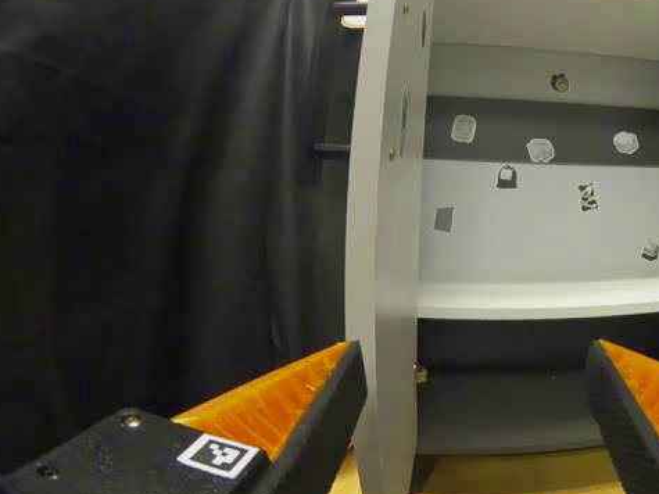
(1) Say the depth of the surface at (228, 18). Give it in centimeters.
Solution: Looks like 88.4 centimeters.
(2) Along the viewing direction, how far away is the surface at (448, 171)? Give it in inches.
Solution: Roughly 28.1 inches from the viewpoint.
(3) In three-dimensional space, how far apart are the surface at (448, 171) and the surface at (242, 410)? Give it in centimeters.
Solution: roughly 66.4 centimeters
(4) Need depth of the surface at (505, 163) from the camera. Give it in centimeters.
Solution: Its depth is about 68.9 centimeters.
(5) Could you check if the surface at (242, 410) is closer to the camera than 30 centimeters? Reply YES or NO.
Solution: YES
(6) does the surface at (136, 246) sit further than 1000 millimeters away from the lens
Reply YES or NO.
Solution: NO
